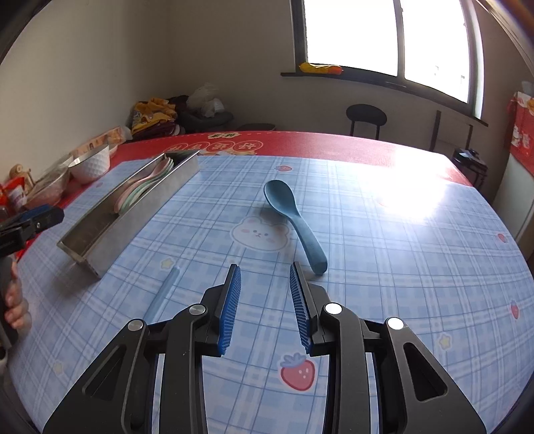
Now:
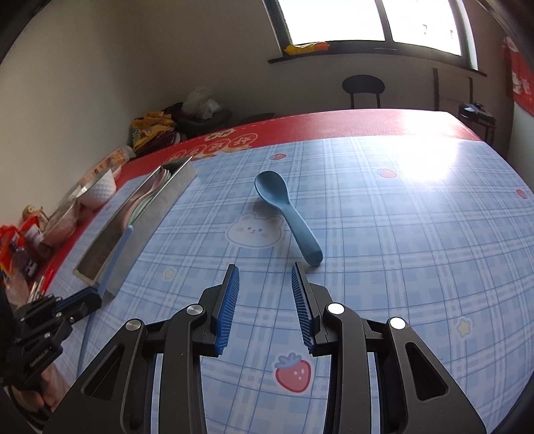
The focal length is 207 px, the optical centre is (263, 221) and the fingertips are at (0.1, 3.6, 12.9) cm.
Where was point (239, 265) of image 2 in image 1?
[244, 265]
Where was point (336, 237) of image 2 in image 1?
[339, 252]
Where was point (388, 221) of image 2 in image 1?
[384, 244]
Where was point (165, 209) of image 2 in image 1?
[165, 197]
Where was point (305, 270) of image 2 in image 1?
[309, 277]
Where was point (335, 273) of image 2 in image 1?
[337, 284]
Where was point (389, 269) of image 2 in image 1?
[384, 286]
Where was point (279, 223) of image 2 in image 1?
[285, 231]
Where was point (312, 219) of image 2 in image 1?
[317, 232]
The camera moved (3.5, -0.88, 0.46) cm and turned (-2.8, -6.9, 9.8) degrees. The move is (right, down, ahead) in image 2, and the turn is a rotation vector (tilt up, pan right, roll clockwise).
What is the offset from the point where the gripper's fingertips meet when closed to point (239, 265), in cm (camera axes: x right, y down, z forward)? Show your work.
Match in image 1: (244, 265)
Lens distortion: small
With the camera's turn undone = (244, 265) rotated by (2.8, 6.9, -9.8) degrees = (276, 255)
Disparity in x = 276 − 239 = 37 px
Pixels from centre = 276 − 263 = 13 px
Depth = (focal length × move right − pixels from centre × move ahead) / disparity = (207 × 3.5 − 13 × 0.46) / 37 = (724.5 − 5.98) / 37 = 718.52 / 37 = 19.4 cm
Right of the camera = (x − centre x) × depth / focal length = (239 − 263) × 19.4 / 207 = -2.2 cm
Down from the camera = (y − centre y) × depth / focal length = (265 − 221) × 19.4 / 207 = 4.1 cm
From the fingertips = (right, down, depth) − fingertips = (-2.2, 4.1, 19.4) − (0.1, 3.6, 12.9) = (-2.3, 0.5, 6.5) cm
Between the fingers? no
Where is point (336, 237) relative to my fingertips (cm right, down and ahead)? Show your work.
Match in image 1: (339, 252)
Lens distortion: small
With the camera's turn undone = (339, 252) rotated by (2.8, 6.9, -9.8) degrees = (372, 227)
Disparity in x = 372 − 336 = 36 px
Pixels from centre = 372 − 263 = 109 px
Depth = (focal length × move right − pixels from centre × move ahead) / disparity = (207 × 3.5 − 109 × 0.46) / 36 = (724.5 − 50.14) / 36 = 674.36 / 36 = 18.7 cm
Right of the camera ≈ 7.0 cm
Down from the camera ≈ 1.5 cm
From the fingertips = (right, down, depth) − fingertips = (7.0, 1.5, 18.7) − (0.1, 3.6, 12.9) = (6.9, -2.1, 5.8) cm
Between the fingers? no
